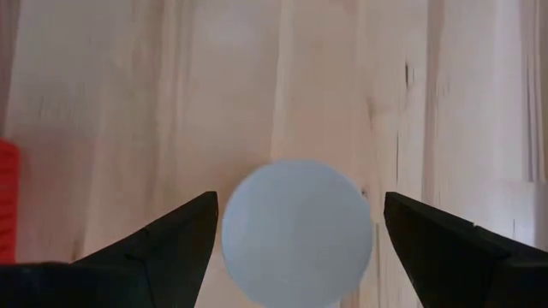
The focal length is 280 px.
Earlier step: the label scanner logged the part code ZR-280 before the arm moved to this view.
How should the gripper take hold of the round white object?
Center it between the two fingers and close them gently on opposite sides of its rim.

Need depth of the spot near (297, 230) from the camera. Reply in plain English.
Looks like 79 mm.

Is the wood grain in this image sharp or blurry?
Blurry

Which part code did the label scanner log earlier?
The label scanner logged part code ZR-280.

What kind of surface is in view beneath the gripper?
It is a light wooden surface with visible grain and seams between the boards.

Side offset from my fingertips to the spot near (297, 230)? Reply in plain English.
It's 5 mm to the left.

